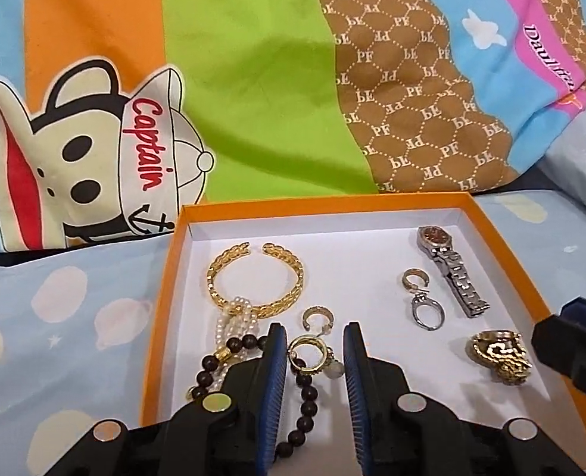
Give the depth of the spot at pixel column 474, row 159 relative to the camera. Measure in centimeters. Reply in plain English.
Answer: From the viewpoint of this photo, the spot at pixel column 474, row 159 is 30.0 centimeters away.
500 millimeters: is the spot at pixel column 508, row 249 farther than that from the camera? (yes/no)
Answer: No.
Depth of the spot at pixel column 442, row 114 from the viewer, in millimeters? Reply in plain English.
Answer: The spot at pixel column 442, row 114 lies at roughly 308 millimeters from the camera.
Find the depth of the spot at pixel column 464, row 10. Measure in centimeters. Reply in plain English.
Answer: The depth of the spot at pixel column 464, row 10 is 33.8 centimeters.
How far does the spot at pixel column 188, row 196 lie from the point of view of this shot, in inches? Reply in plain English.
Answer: The spot at pixel column 188, row 196 appears at a camera distance of 11.3 inches.
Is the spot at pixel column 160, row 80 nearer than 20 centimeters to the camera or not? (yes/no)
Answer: No.
